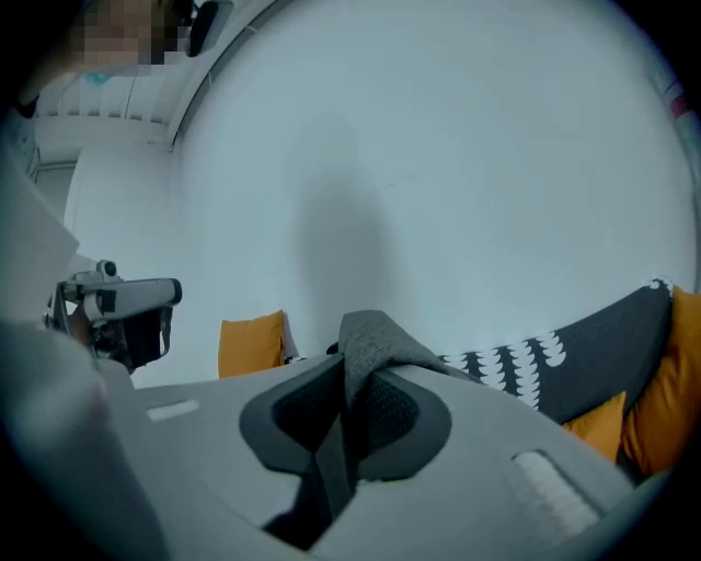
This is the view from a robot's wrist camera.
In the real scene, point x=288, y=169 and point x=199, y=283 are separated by 32.0 inches, point to point.
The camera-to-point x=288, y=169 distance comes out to 15.7 inches.
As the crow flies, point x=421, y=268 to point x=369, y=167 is 9.2 inches.
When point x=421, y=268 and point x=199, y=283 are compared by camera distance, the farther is point x=199, y=283.
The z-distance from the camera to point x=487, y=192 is 8.9 inches.
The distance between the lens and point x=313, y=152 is 14.1 inches.
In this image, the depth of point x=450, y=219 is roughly 10.4 inches.
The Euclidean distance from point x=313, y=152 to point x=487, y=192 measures 15.6 inches.
